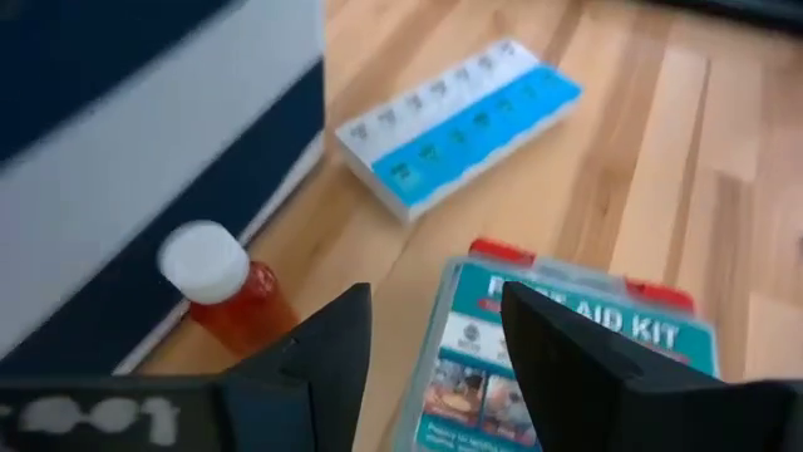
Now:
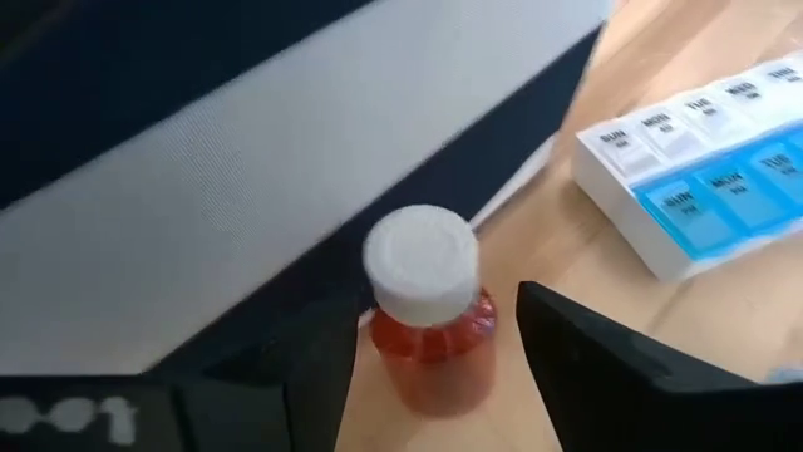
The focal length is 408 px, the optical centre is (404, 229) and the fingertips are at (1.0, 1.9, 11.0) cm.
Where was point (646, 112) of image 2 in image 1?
[382, 108]
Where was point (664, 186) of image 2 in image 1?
[390, 161]
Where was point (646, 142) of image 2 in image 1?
[380, 132]
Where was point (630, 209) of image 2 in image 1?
[374, 179]
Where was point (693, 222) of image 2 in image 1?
[407, 182]
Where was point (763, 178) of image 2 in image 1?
[448, 147]
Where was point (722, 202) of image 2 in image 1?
[425, 166]
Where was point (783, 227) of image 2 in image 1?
[459, 178]
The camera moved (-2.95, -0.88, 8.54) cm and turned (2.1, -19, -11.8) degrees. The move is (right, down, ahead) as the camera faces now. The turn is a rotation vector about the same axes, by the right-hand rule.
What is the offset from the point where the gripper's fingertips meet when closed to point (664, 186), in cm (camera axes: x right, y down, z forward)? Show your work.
In image 1: (390, 161)
Lens distortion: small
Corrected for the turn = (390, 161) rotated by (-2.1, 19, 11.8) degrees = (541, 186)
Disparity in x = 541 - 664 = -123 px
Pixels from centre = 541 - 404 = 137 px
Depth = (focal length × move right - pixels from centre × move ahead) / disparity = (408 × (-2.95) - 137 × 8.54) / (-123) = (-1203.6 - 1169.98) / (-123) = -2373.58 / (-123) = 19.3 cm
Right of the camera = (x - centre x) × depth / focal length = (664 - 404) × 19.3 / 408 = 12.3 cm
Down from the camera = (y - centre y) × depth / focal length = (186 - 229) × 19.3 / 408 = -2.0 cm
From the fingertips = (right, down, depth) - fingertips = (12.3, -2.0, 19.3) - (1.0, 1.9, 11.0) = (11.3, -3.9, 8.3) cm
Between the fingers? no
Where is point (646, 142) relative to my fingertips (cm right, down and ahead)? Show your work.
In image 1: (380, 132)
Lens distortion: small
Corrected for the turn = (380, 132) rotated by (-2.1, 19, 11.8) degrees = (537, 155)
Disparity in x = 537 - 646 = -109 px
Pixels from centre = 537 - 404 = 133 px
Depth = (focal length × move right - pixels from centre × move ahead) / disparity = (408 × (-2.95) - 133 × 8.54) / (-109) = (-1203.6 - 1135.82) / (-109) = -2339.42 / (-109) = 21.5 cm
Right of the camera = (x - centre x) × depth / focal length = (646 - 404) × 21.5 / 408 = 12.8 cm
Down from the camera = (y - centre y) × depth / focal length = (142 - 229) × 21.5 / 408 = -4.6 cm
From the fingertips = (right, down, depth) - fingertips = (12.8, -4.6, 21.5) - (1.0, 1.9, 11.0) = (11.8, -6.5, 10.5) cm
Between the fingers? no
